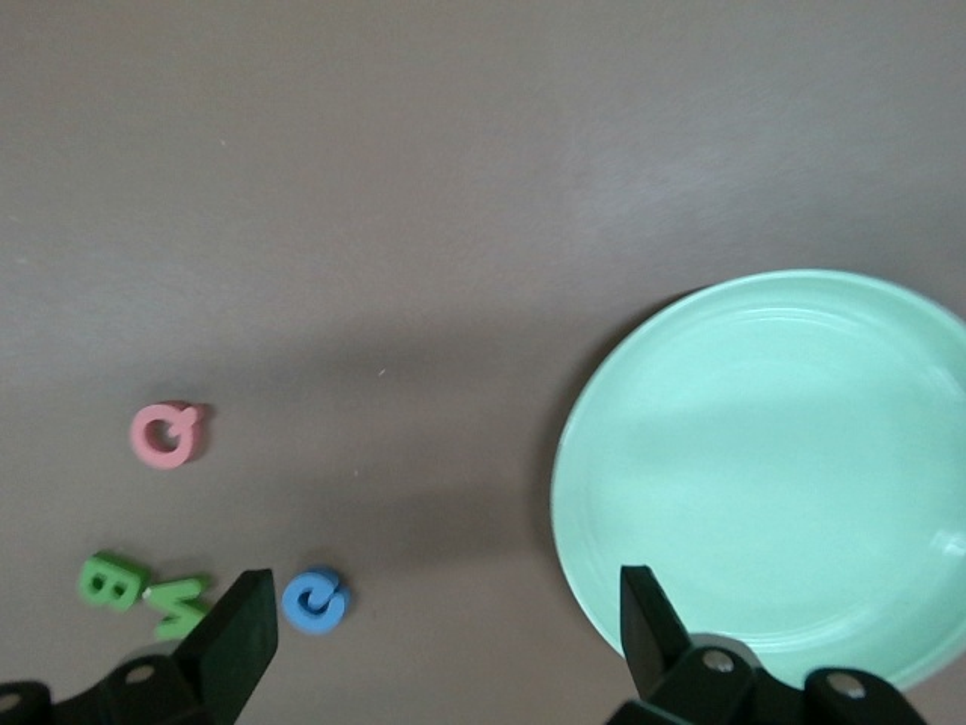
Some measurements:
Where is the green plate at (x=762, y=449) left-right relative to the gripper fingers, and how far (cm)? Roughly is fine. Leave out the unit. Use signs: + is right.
+14
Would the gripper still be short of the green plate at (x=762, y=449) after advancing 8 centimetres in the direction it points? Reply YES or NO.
YES
